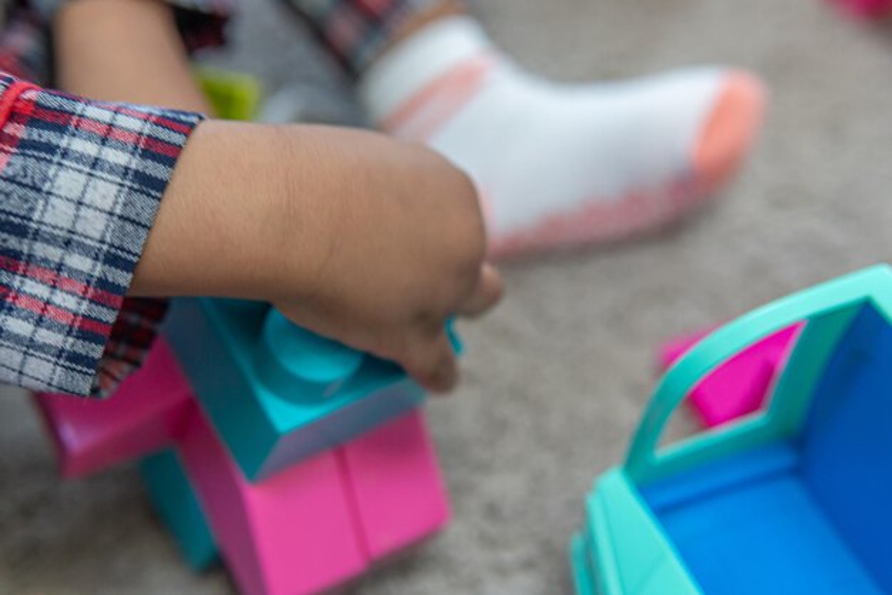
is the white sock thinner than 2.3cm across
no

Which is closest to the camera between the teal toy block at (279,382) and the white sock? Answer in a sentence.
The teal toy block is closer to the camera.

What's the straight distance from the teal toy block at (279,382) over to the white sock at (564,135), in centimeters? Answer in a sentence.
It comes to 18.4cm.

